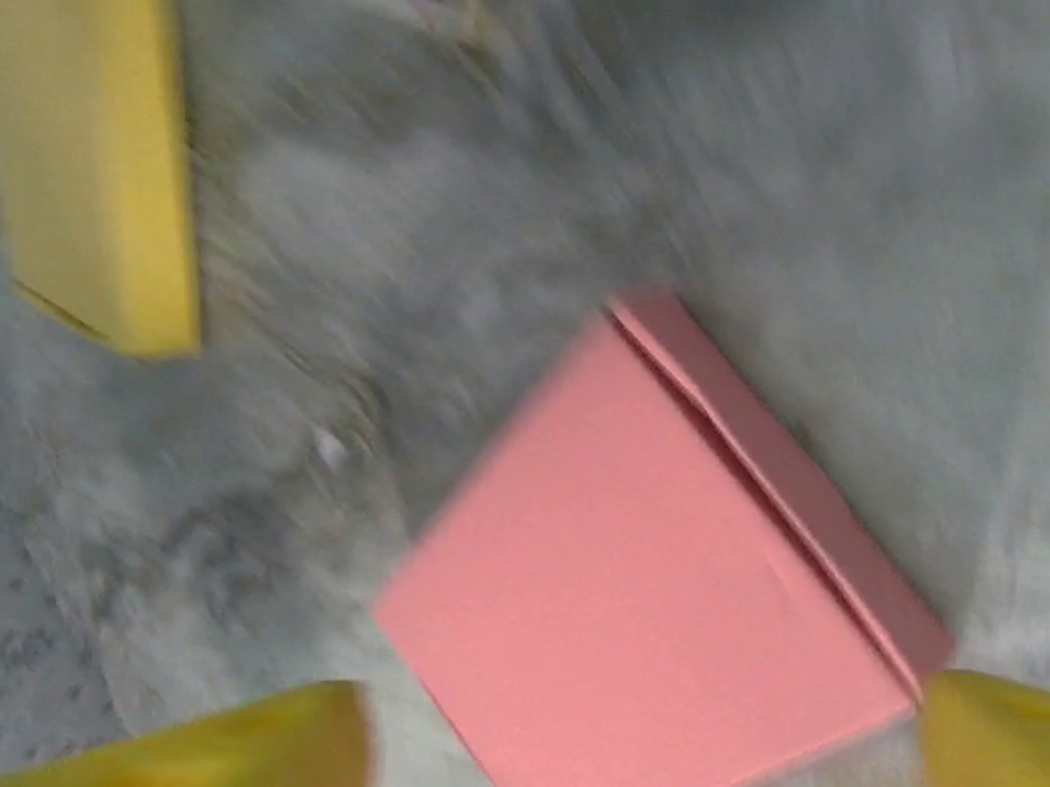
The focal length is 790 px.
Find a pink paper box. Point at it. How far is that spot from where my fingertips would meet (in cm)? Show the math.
Where the fingertips would meet: at (646, 715), depth ≈ 9.3 cm
Pink paper box: at (649, 613), depth ≈ 23.4 cm
Ahead = object depth - fingertip depth = 23.4 - 9.3 = 14.1 cm
Right of the fingertips ≈ 0.3 cm
Down from the fingertips ≈ 2.3 cm
Straight-line distance = sqrt(ahead^2 + right^2 + down^2) = sqrt(14.1^2 + 0.3^2 + 2.3^2) = 14.3 cm
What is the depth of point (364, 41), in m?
0.277
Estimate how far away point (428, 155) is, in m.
0.275
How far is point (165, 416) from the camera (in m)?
0.463
